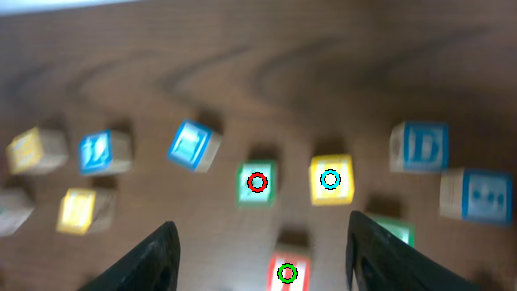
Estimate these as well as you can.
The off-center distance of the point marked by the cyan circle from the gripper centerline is 5.6 centimetres right.
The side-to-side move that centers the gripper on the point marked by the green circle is 2.3 centimetres right.
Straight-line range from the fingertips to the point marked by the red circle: 11.3 centimetres.
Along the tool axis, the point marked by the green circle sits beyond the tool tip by 6.5 centimetres.
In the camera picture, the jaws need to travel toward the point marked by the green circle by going down.
